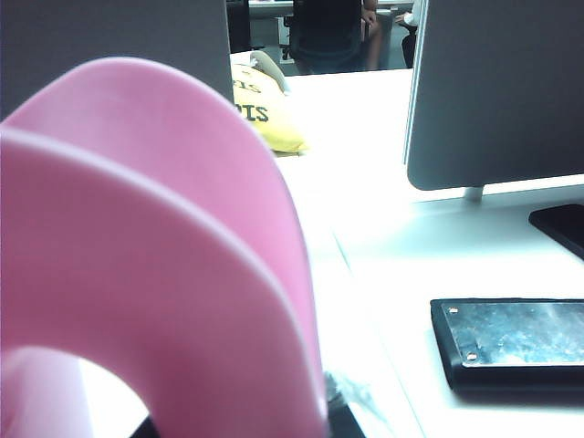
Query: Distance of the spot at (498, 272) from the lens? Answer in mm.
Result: 424 mm
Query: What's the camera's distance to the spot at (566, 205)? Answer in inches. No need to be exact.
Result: 20 in
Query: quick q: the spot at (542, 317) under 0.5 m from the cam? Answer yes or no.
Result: yes
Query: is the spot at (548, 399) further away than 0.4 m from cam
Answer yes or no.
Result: no
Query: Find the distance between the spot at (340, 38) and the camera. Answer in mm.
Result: 2806 mm
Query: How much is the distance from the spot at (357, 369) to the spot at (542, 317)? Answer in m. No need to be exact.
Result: 0.15 m
